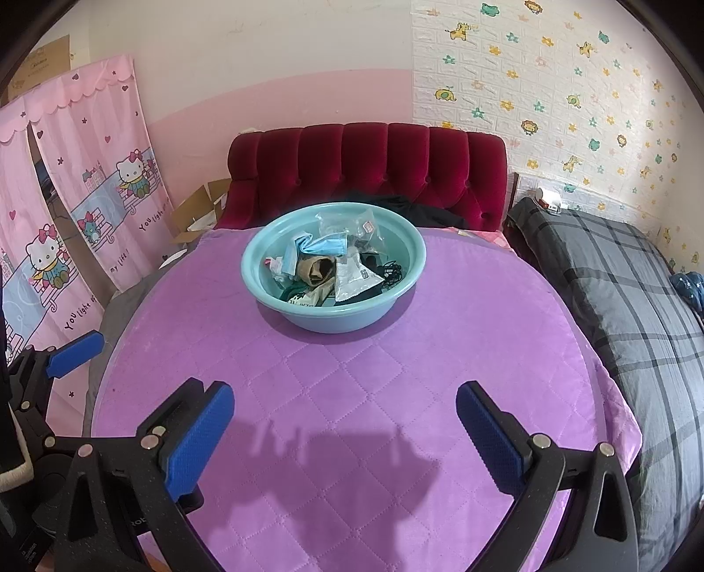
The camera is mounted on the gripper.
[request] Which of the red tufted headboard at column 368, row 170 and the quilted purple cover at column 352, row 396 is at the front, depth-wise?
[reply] Weighing the red tufted headboard at column 368, row 170 against the quilted purple cover at column 352, row 396 for camera distance, the nearer is the quilted purple cover.
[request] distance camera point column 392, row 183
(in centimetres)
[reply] Point column 392, row 183 has a depth from the camera of 103.1 centimetres.
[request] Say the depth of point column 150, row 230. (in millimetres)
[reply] Point column 150, row 230 has a depth from the camera of 1160 millimetres.
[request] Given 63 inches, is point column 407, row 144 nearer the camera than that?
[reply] yes
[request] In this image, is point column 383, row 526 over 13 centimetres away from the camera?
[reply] yes
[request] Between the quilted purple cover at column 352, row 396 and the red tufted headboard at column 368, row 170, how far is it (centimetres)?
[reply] The actual distance between the red tufted headboard at column 368, row 170 and the quilted purple cover at column 352, row 396 is close to 95.4 centimetres.
